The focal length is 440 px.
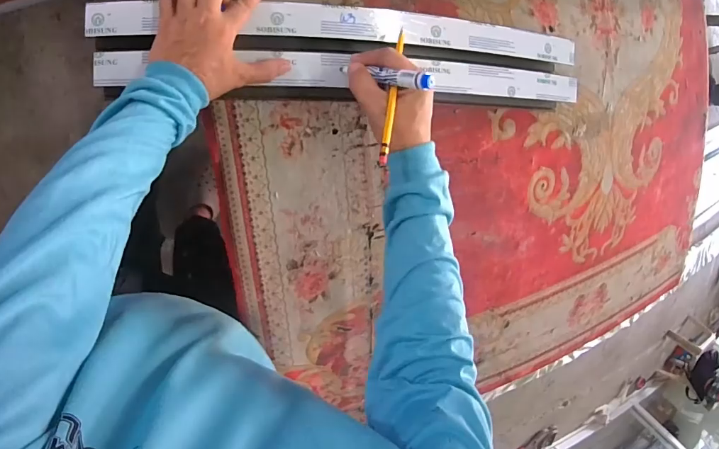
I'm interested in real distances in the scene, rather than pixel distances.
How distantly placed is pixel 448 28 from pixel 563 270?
1.783ft

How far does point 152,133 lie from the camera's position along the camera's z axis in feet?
1.113

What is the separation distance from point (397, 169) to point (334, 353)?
14.19 inches

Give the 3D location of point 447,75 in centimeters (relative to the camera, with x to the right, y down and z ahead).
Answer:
(11.9, -18.2, 52.4)

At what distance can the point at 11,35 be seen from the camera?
0.841 m

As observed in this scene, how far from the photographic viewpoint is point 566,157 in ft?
2.348

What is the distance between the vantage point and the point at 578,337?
0.901 meters

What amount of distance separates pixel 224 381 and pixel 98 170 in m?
0.219

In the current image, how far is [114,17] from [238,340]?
41.1cm

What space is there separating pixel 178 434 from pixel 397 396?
0.225m

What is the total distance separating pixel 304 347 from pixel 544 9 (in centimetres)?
65.9

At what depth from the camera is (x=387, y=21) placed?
0.477 m

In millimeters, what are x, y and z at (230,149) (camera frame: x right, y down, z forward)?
(-161, -94, 521)

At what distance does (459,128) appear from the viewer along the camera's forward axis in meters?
0.620

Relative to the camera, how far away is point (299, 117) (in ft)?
1.760

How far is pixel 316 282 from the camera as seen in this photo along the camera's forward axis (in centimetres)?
63.0

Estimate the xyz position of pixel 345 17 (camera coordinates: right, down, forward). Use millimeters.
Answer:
(-8, -234, 459)

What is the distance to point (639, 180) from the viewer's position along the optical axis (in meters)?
0.827
